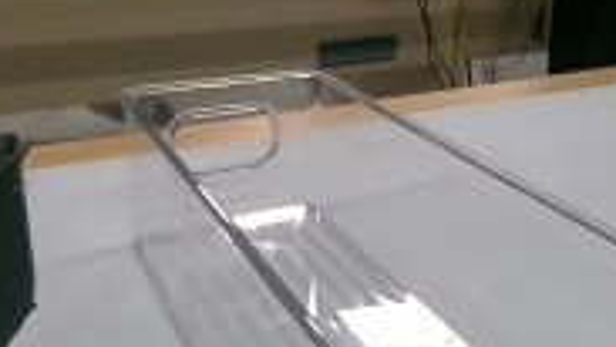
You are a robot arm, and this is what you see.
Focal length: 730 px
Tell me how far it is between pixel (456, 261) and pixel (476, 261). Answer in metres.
0.012 metres
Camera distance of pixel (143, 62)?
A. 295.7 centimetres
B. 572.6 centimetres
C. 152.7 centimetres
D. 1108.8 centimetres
C.
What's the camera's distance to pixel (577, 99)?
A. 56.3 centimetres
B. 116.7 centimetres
A.
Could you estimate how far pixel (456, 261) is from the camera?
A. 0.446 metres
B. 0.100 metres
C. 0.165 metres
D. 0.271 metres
D.
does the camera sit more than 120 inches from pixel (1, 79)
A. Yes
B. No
B.
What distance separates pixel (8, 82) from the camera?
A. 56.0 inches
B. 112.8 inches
A.
